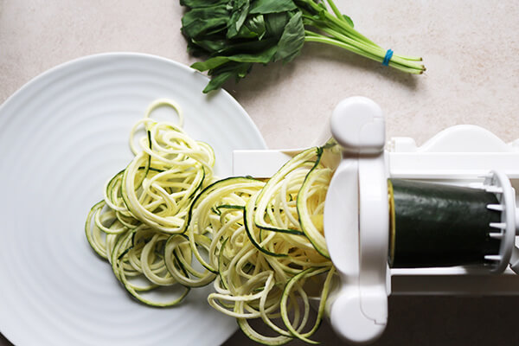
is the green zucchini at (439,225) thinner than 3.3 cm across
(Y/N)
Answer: N
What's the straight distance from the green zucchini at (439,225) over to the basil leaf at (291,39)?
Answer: 22.1 cm
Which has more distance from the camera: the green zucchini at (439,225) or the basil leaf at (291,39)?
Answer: the basil leaf
